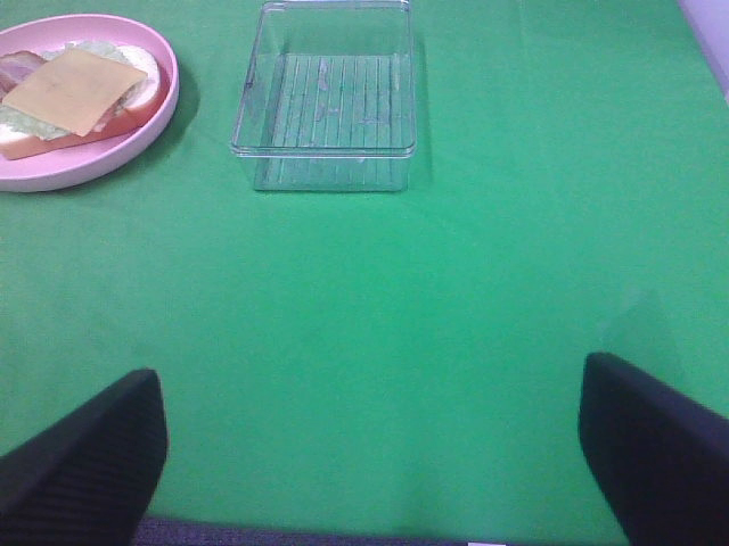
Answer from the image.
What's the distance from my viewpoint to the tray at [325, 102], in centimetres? 50.2 centimetres
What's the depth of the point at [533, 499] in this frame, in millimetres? 312 millimetres
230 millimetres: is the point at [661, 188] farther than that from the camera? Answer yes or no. yes
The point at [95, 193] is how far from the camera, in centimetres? 44.3 centimetres
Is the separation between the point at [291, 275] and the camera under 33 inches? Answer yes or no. yes
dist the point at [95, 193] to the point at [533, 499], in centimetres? 37.4 centimetres
